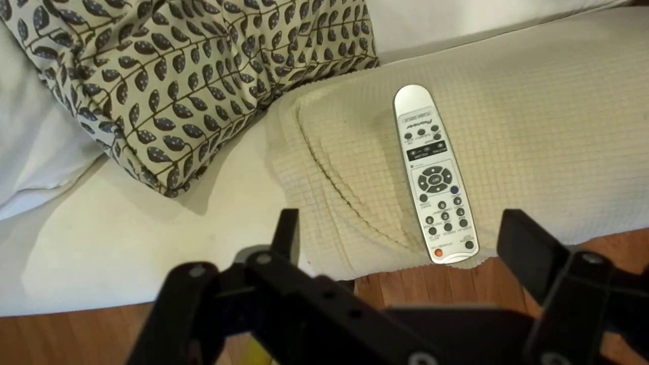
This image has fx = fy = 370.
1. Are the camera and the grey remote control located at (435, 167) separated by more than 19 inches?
no
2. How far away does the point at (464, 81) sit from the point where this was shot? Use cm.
37.5
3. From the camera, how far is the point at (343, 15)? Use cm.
47.0
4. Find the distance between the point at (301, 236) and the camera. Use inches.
14.7
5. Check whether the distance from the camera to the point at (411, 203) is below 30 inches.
yes
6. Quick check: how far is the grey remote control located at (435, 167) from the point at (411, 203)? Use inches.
1.7
